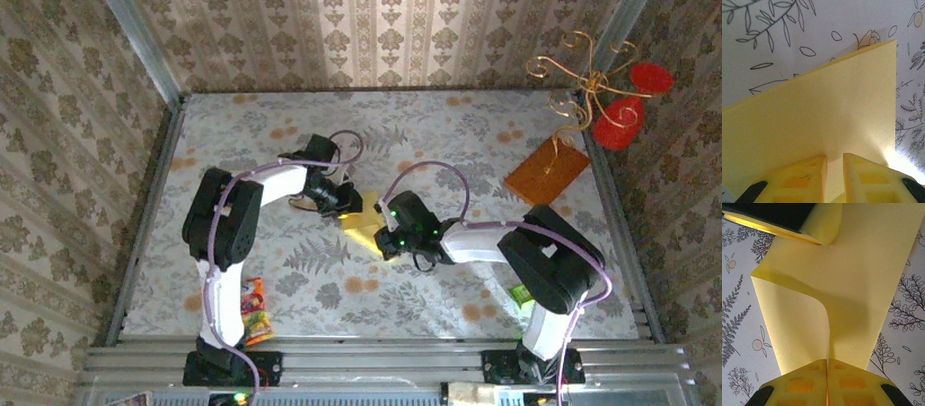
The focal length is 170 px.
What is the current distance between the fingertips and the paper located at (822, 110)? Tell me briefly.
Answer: Around 3.4 cm to the paper located at (822, 110).
